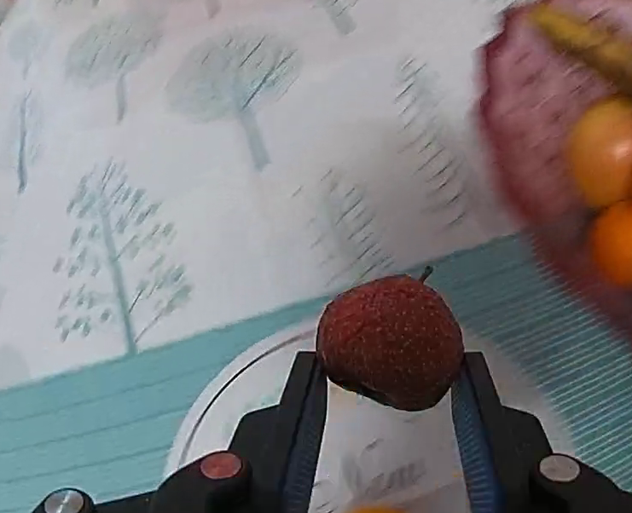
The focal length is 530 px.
How far does the surface at <362, 349> sit from the surface at <545, 294>? A rough figure will do. -> Roughly 0.19 m.
Is the gap between the camera and the surface at <415, 506> smaller than 0.33 m? Return a boolean. -> True
Point to the tabletop. -> <60, 137>
